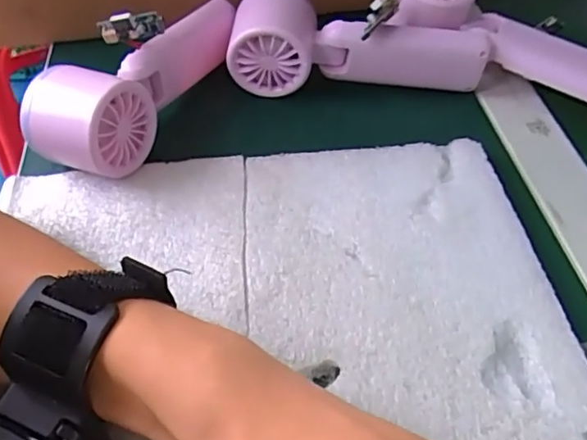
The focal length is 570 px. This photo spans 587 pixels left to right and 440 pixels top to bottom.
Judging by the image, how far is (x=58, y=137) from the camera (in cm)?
31.2

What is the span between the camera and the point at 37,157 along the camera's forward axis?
0.325 metres

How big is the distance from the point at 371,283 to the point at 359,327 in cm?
2.5

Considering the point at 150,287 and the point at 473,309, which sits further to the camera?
the point at 473,309

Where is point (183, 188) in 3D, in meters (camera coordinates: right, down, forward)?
(-0.062, -0.018, 0.316)

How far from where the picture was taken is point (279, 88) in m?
0.382

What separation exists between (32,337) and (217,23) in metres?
0.257

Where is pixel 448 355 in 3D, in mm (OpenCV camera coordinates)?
(68, 60, 259)

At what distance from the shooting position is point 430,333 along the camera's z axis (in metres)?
0.265

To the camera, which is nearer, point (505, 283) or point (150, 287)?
point (150, 287)

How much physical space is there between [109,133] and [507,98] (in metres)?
0.261

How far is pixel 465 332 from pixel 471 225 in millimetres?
64

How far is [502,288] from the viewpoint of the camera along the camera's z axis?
11.03 inches

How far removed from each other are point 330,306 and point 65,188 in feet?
0.550

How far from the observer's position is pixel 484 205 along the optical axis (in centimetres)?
31.2

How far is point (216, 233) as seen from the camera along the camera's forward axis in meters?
0.295

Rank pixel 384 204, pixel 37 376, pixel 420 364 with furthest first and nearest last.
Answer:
pixel 384 204
pixel 420 364
pixel 37 376

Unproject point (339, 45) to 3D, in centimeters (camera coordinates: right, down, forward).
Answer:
(2.9, -11.2, 36.5)

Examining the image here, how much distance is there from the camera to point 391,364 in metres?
0.254

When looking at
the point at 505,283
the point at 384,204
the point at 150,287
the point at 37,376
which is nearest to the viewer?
the point at 37,376

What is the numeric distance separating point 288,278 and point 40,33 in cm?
27.6

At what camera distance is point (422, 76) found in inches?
15.19
